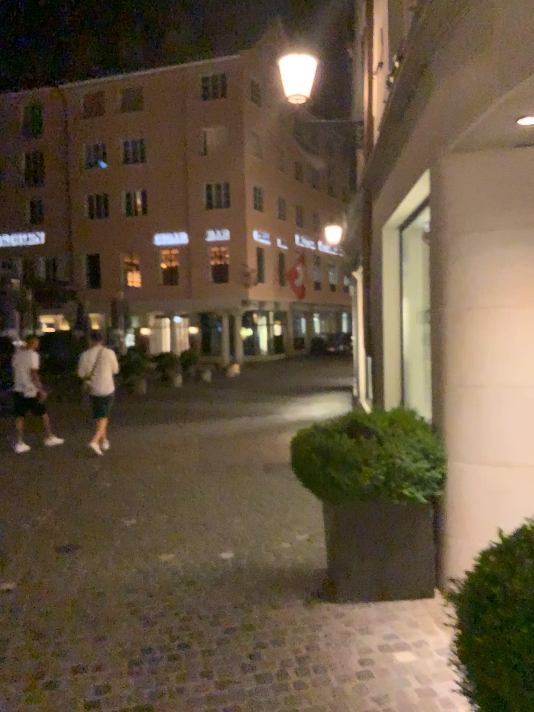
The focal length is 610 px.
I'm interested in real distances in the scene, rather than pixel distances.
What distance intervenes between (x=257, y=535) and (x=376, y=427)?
175cm

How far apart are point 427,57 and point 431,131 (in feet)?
1.46

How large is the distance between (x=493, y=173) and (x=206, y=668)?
122 inches

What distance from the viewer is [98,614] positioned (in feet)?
12.1

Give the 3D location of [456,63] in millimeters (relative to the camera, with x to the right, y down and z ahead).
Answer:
(973, -1504, 3130)

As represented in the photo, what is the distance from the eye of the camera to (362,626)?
338cm

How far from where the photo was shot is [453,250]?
11.9ft

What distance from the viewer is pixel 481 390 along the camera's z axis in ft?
11.9

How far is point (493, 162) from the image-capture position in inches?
138

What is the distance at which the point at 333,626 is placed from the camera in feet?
11.2

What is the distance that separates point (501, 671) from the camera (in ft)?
4.42

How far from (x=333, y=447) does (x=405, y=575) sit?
2.93 feet

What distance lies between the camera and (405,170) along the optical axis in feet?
14.7

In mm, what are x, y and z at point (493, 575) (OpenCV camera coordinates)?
(542, 524, 1473)

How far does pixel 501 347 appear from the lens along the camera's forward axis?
3.56 metres

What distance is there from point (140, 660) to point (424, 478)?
187 cm

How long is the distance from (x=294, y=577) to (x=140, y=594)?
3.28ft

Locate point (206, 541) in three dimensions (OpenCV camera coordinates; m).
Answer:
(-0.48, 1.47, 4.90)
